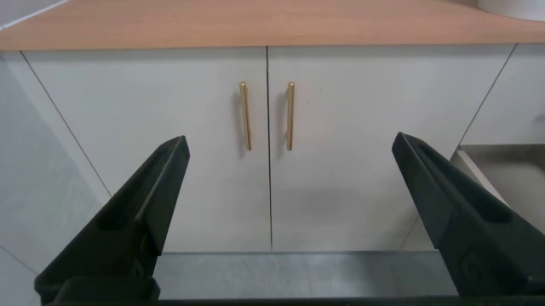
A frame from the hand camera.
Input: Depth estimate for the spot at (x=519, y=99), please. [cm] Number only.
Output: 52.0
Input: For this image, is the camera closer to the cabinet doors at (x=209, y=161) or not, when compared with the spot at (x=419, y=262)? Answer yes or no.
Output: yes
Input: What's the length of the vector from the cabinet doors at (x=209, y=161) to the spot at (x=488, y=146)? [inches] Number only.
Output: 25.1
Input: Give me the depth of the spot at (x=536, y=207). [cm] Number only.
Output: 71.3
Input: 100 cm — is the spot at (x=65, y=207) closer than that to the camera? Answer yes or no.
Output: yes
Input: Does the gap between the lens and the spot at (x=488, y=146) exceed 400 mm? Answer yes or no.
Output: yes
